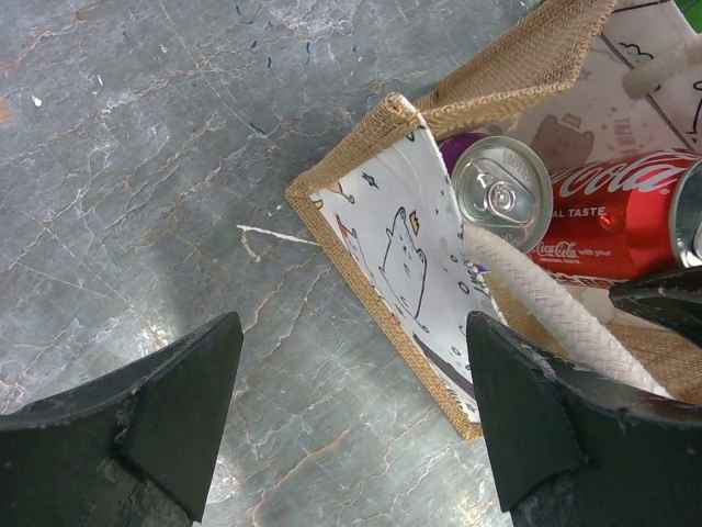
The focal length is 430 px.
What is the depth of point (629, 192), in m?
0.18
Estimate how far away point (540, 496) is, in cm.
8.9
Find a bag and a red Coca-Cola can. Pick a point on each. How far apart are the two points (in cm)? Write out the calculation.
Bag: pixel (376, 202), depth ≈ 18.4 cm
Red Coca-Cola can: pixel (627, 214), depth ≈ 17.8 cm
Gap in the image plane ≈ 10.5 cm
Depth gap = 18.4 - 17.8 = 0.6 cm
Distance = sqrt(gap in the image plane^2 + depth gap^2) = sqrt(10.5^2 + 0.6^2) = 10.5 cm
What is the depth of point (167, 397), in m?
0.09
